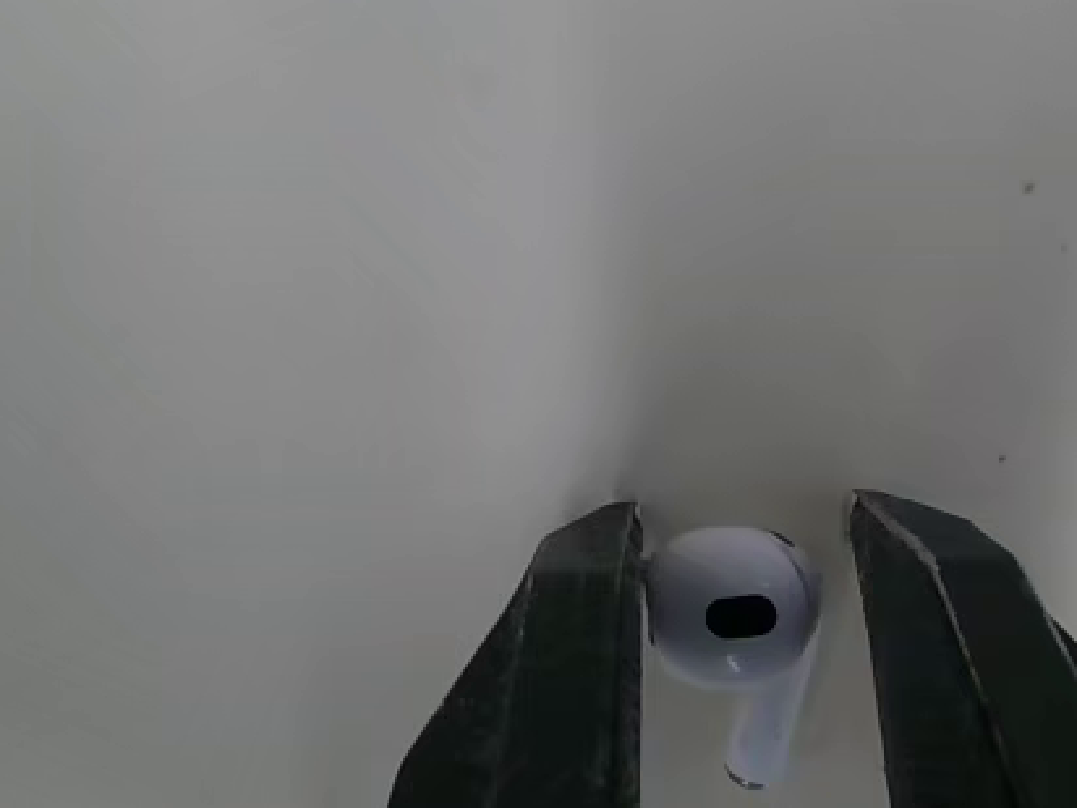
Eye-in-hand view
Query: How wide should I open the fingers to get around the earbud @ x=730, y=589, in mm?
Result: about 15 mm
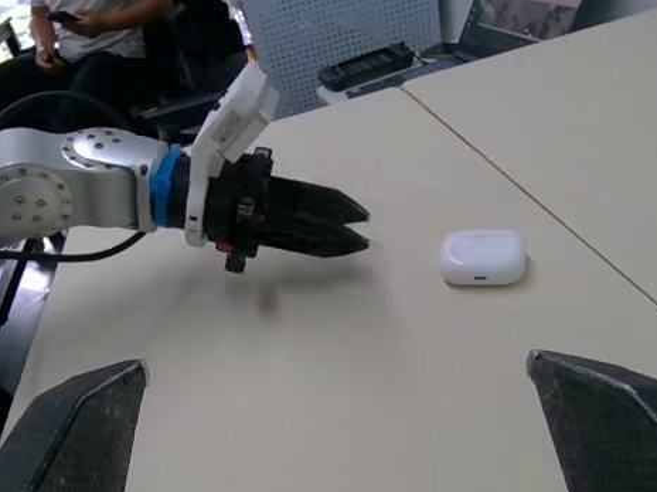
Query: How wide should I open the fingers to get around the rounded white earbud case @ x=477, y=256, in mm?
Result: about 52 mm
